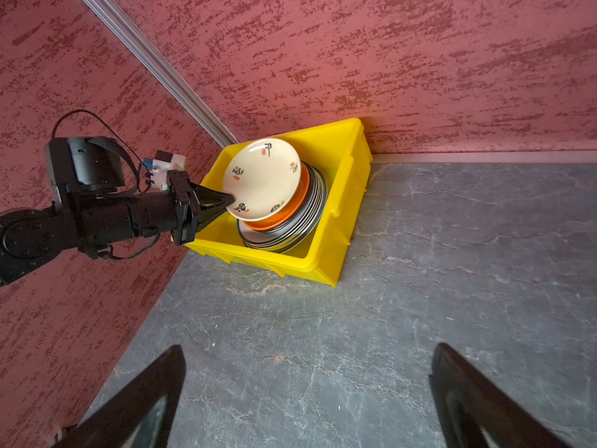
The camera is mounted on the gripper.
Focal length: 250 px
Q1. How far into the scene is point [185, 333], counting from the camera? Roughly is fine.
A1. approx. 50 centimetres

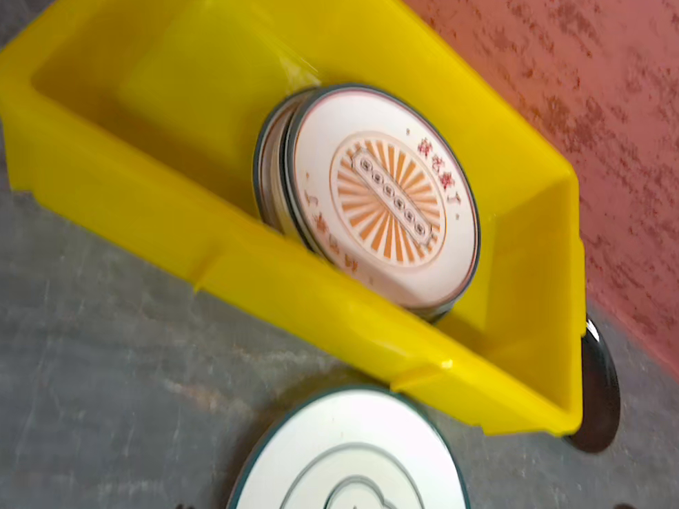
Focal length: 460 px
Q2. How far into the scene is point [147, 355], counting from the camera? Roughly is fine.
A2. approx. 28 centimetres

